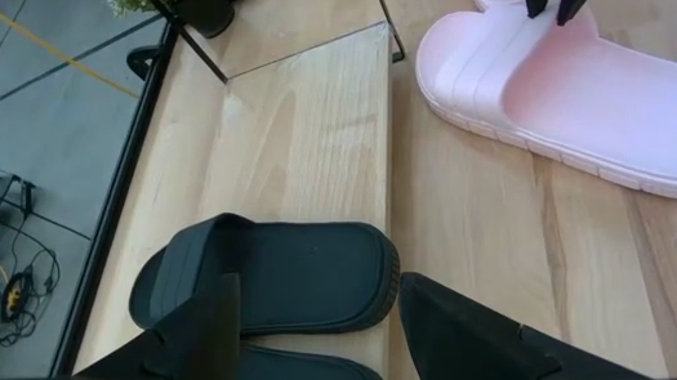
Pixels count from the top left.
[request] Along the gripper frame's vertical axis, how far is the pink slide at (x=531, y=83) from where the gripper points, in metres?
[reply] 0.042 metres up.
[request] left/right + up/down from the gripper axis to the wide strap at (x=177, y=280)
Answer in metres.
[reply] 0.087 metres left, 0.097 metres down.
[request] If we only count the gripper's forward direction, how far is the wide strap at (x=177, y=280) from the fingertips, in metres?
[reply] 0.178 metres.
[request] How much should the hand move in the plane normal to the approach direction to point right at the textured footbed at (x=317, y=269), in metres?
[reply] 0.016 metres right, 0.080 metres down.
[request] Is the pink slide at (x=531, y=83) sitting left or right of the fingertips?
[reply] Right.
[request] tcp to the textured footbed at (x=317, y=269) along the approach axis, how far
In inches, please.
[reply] 6.4 inches.
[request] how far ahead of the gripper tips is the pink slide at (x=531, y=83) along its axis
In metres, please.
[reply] 0.218 metres.
